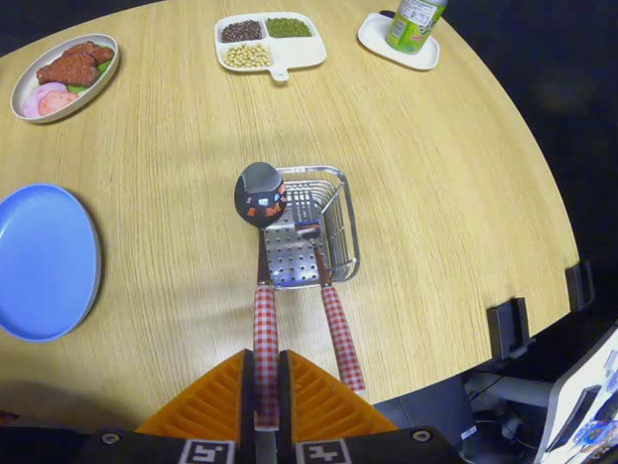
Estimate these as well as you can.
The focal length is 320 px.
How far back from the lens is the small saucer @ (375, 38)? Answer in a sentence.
Measured from the camera, the small saucer @ (375, 38) is 40.7 cm away.
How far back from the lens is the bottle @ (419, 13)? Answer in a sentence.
Measured from the camera, the bottle @ (419, 13) is 31.6 cm away.
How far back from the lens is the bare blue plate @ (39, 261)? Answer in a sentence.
Measured from the camera, the bare blue plate @ (39, 261) is 27.8 cm away.
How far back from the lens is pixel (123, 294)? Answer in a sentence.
Measured from the camera, pixel (123, 294) is 29.3 cm away.
